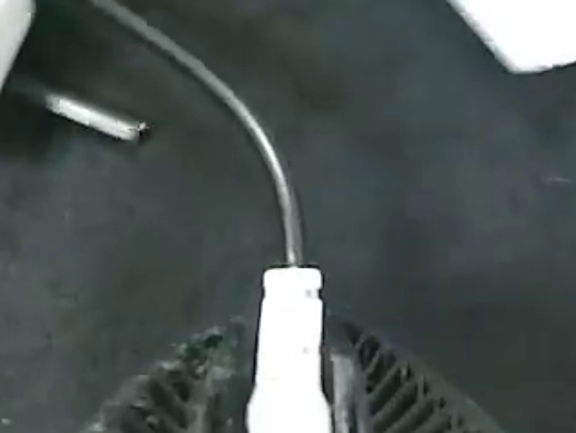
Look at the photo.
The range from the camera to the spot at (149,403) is 10.8 centimeters.
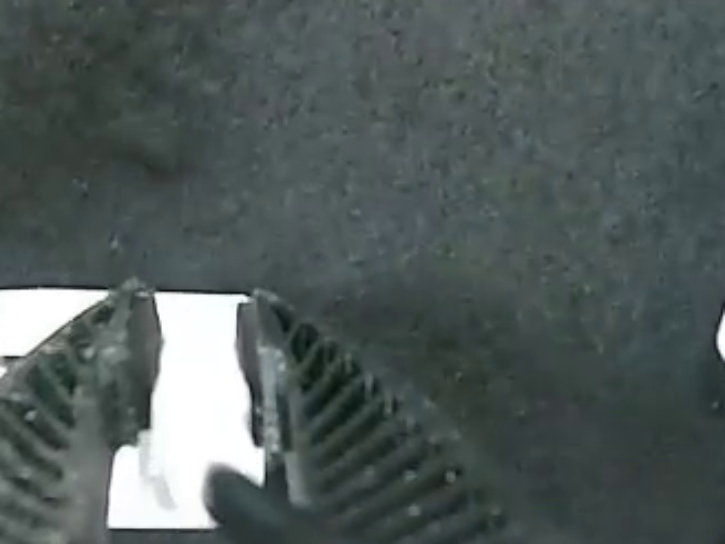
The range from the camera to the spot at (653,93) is 14.6 centimeters.
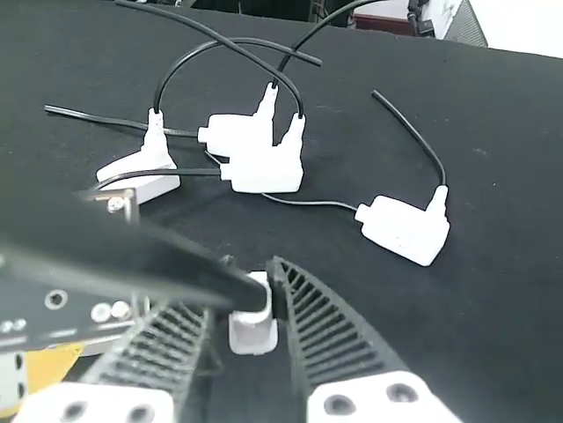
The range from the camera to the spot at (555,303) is 24.4 centimeters.
